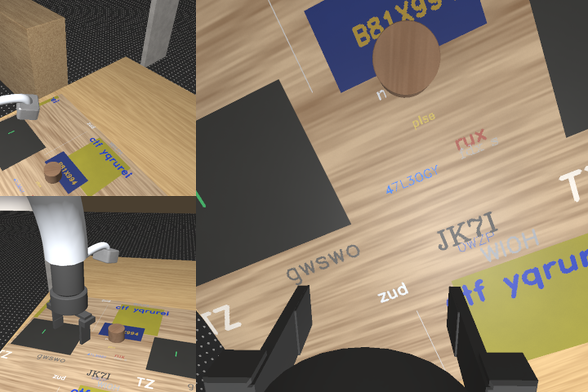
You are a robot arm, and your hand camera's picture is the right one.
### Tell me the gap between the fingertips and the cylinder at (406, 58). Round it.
~13 centimeters

